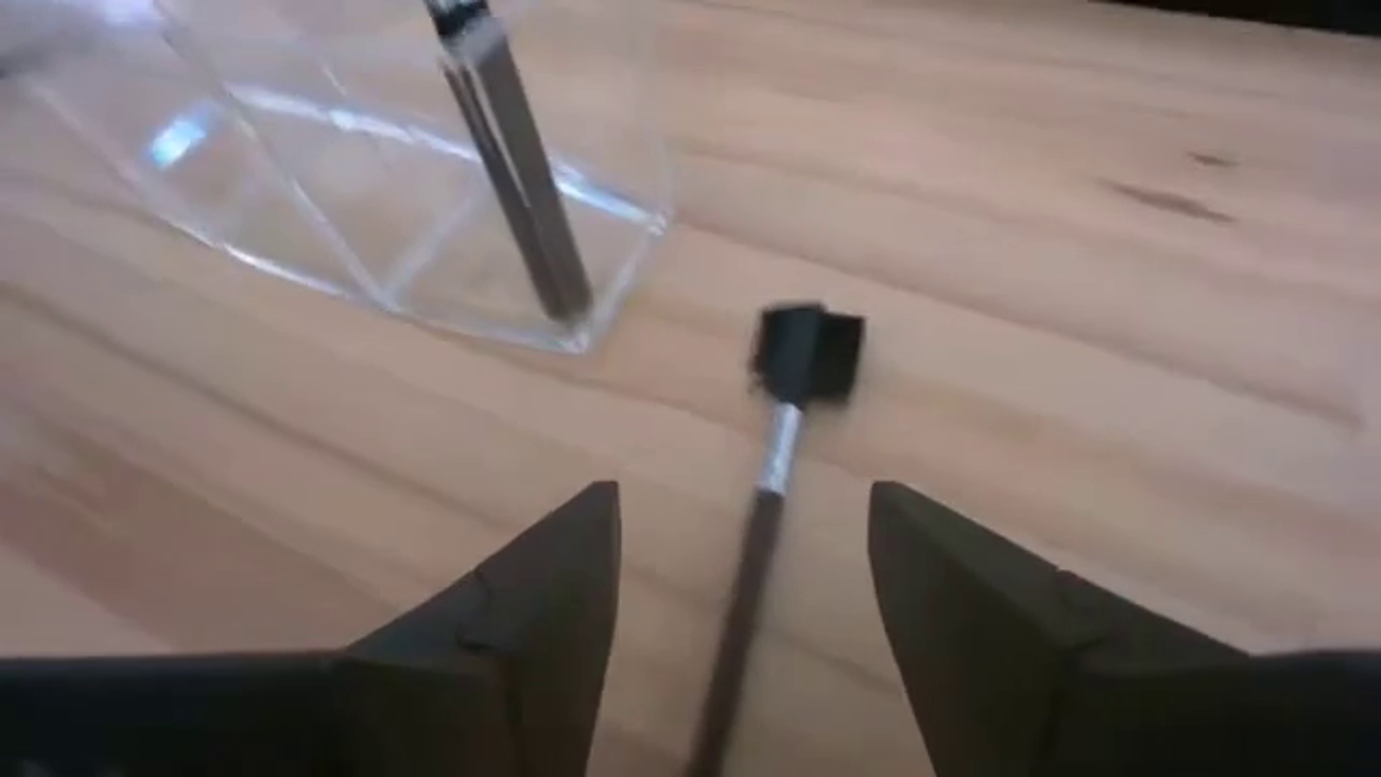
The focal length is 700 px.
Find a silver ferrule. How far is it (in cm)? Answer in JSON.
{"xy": [773, 478], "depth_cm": 15.3}
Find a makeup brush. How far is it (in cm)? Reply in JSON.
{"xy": [808, 348], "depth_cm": 16.4}
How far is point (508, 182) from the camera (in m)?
0.15
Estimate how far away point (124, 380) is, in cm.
18.5
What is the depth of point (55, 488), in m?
0.17
